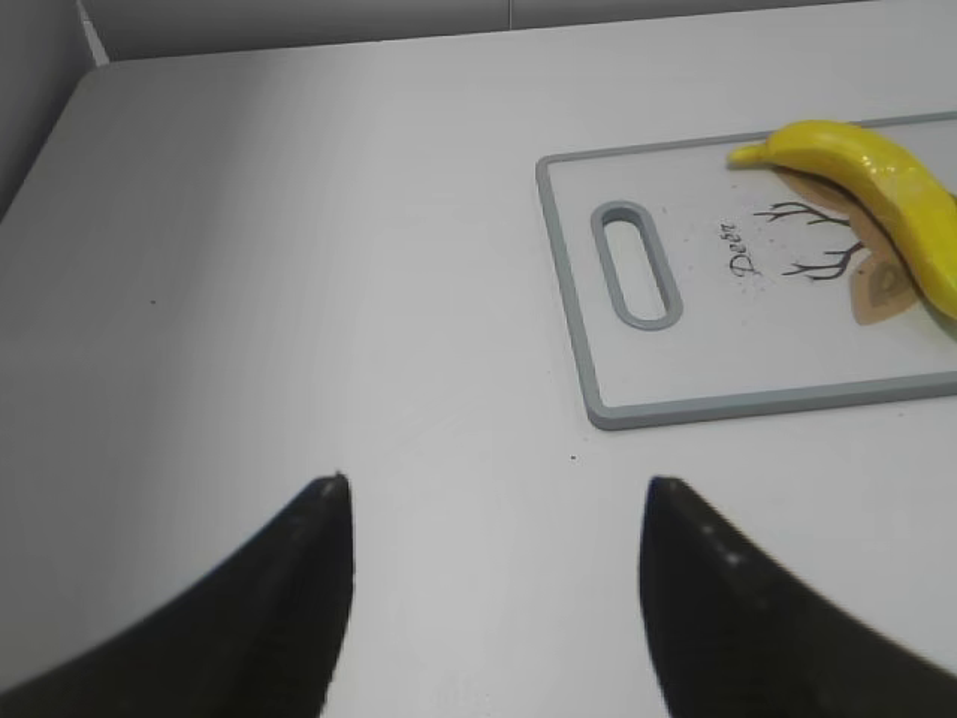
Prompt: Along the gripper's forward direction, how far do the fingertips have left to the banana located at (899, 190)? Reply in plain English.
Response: Looking down the gripper's axis, the fingertips are behind the banana located at (899, 190) by 34.1 cm.

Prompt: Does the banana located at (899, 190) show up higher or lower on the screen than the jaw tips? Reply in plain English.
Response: The banana located at (899, 190) is higher in the shot.

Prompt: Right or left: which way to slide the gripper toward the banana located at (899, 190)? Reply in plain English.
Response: The banana located at (899, 190) is positioned to the gripper's right.

